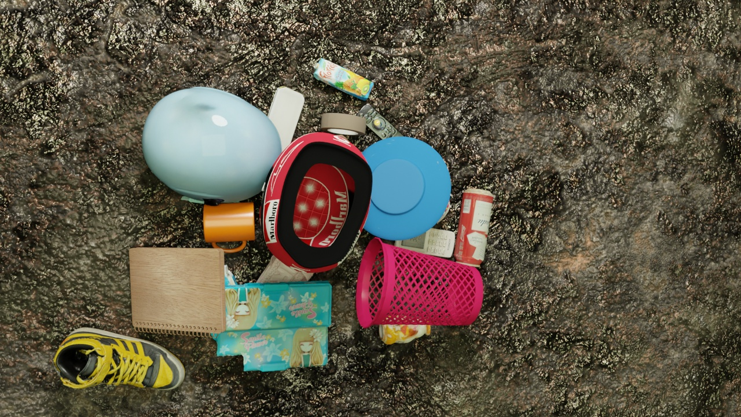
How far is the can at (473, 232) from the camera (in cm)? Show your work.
Edge pixels: (479, 189), (467, 264)
Physical span ≈ 17.1 cm
Apparent span = √((479 − 467)² + (264 − 189)²) = 76 px
Focal length ≈ 530 px
Distance from the camera = focal length × physical span / apparent span = 530 × 17.1 / 76 = 119.2 cm
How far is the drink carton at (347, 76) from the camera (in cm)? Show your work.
Edge pixels: (315, 66), (370, 92)
Physical span ≈ 12.9 cm
Apparent span = √((370 − 315)² + (92 − 66)²) = 61 px
Distance from the camera = focal length × physical span / apparent span = 530 × 12.9 / 61 = 112.1 cm
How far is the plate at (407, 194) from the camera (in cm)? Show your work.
Edge pixels: (405, 136), (405, 239)
Physical span ≈ 21.6 cm
Apparent span = 239 − 136 = 103 px
Distance from the camera = focal length × physical span / apparent span = 530 × 21.6 / 103 = 111.1 cm
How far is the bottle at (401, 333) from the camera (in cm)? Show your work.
Edge pixels: (379, 333), (430, 333)
Physical span ≈ 11.1 cm
Apparent span = 430 − 379 = 51 px
Distance from the camera = focal length × physical span / apparent span = 530 × 11.1 / 51 = 115.4 cm
